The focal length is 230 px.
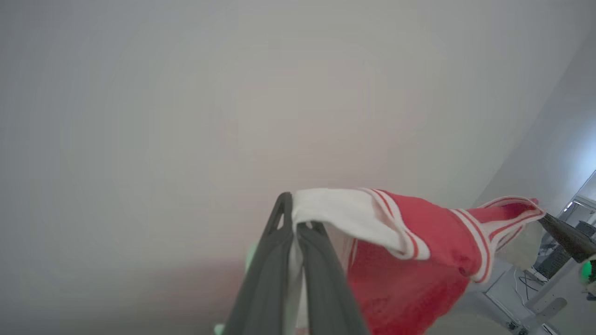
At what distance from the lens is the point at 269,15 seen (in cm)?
24.4

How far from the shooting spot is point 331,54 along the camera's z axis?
0.28 meters

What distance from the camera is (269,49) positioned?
10.04 inches

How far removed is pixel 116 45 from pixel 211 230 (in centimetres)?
22.9

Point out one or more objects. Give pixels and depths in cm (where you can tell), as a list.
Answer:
- pale wall (233, 93): 25.7 cm
- garment (419, 260)

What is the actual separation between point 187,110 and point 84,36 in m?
0.11

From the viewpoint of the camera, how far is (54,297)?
0.27 m

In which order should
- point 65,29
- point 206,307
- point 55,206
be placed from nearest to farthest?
1. point 65,29
2. point 55,206
3. point 206,307

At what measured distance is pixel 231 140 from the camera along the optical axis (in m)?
0.27

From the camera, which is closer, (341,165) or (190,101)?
(190,101)

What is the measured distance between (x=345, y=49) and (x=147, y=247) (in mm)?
351

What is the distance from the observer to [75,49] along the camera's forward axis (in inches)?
7.79

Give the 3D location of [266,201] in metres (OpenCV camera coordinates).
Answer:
(-0.041, 0.057, 0.316)

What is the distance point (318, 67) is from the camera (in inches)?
11.05

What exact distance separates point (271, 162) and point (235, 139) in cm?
5.5

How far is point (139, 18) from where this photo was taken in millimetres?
207

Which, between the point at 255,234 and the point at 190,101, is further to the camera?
the point at 255,234

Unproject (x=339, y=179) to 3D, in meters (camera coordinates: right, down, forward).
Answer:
(0.066, 0.030, 0.348)
